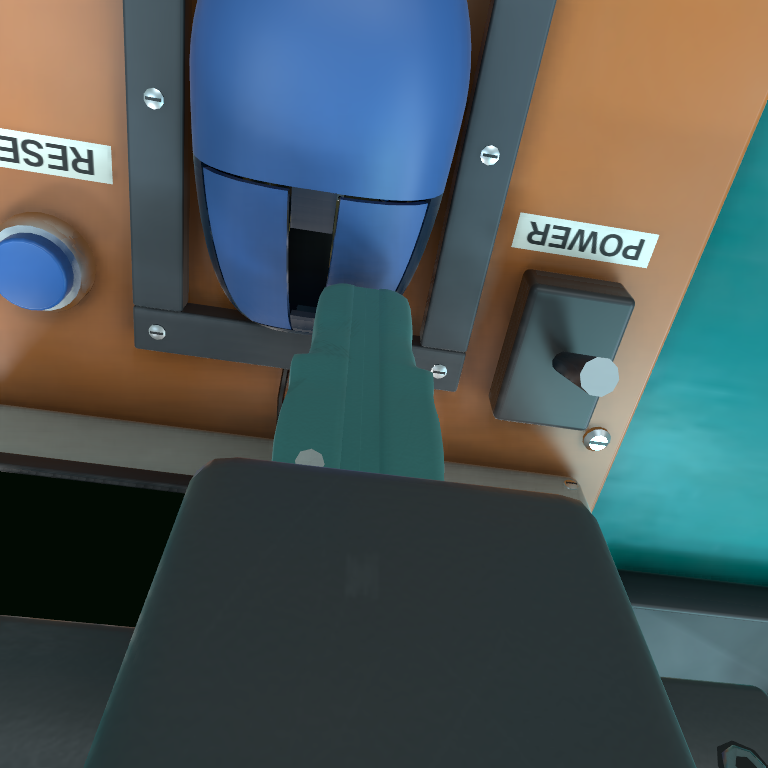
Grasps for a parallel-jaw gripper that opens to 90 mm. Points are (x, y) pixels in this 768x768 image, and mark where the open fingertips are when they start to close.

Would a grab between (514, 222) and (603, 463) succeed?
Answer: Yes

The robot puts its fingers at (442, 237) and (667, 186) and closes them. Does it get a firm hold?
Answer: No

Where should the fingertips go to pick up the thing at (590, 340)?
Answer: [[470, 345], [645, 370]]

